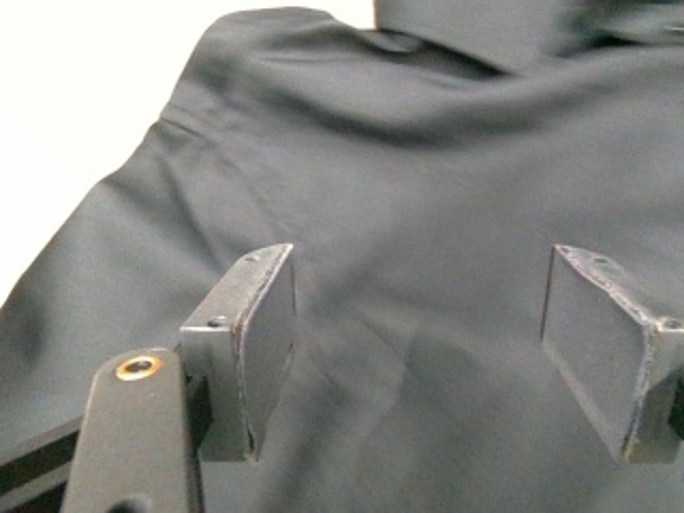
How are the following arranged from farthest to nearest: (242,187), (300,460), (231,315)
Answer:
1. (242,187)
2. (300,460)
3. (231,315)

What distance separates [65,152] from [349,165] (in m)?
0.145

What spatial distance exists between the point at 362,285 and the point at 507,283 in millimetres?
57

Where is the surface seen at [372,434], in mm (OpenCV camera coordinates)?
(11, 61, 158)

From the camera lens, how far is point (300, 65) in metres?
0.252

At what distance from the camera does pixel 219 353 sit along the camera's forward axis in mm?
72

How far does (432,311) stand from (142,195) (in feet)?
0.472

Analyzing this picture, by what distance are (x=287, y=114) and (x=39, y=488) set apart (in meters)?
0.200

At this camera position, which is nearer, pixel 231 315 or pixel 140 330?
pixel 231 315

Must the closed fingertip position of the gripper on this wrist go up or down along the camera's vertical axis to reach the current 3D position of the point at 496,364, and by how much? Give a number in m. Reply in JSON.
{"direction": "down", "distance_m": 0.031}

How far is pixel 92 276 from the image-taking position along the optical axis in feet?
0.673

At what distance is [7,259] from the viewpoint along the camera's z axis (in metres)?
0.216

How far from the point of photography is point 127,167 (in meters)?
0.233

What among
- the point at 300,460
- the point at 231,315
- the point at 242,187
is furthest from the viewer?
the point at 242,187

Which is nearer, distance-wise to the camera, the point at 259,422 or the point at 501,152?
the point at 259,422

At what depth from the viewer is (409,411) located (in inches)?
6.29

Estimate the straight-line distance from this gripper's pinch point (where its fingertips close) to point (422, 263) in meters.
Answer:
0.075

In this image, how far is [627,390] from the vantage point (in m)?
0.070

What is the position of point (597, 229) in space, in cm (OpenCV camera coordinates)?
(10.6, -1.1, 18.3)

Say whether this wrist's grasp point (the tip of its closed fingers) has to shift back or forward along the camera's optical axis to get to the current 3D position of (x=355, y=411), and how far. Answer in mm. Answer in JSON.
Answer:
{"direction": "forward", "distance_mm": 50}

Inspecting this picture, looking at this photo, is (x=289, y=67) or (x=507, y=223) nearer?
(x=507, y=223)

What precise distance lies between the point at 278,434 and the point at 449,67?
0.195 metres

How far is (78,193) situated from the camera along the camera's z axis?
0.229 metres

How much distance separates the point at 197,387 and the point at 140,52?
0.868ft

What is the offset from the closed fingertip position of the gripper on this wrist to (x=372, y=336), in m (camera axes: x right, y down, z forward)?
(-0.008, 0.023, 0.063)

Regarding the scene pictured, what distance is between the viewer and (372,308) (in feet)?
0.591

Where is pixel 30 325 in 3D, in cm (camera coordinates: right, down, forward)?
(-12.5, 2.8, 19.8)
